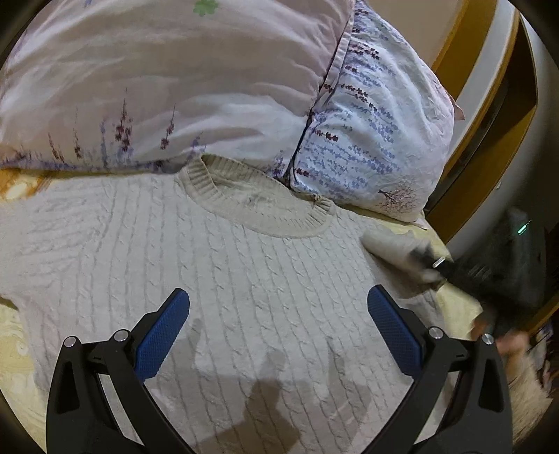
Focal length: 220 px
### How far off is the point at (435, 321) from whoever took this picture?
0.245 metres.

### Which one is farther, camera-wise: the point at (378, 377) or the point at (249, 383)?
The point at (378, 377).

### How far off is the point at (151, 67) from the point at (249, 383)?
0.283 metres.

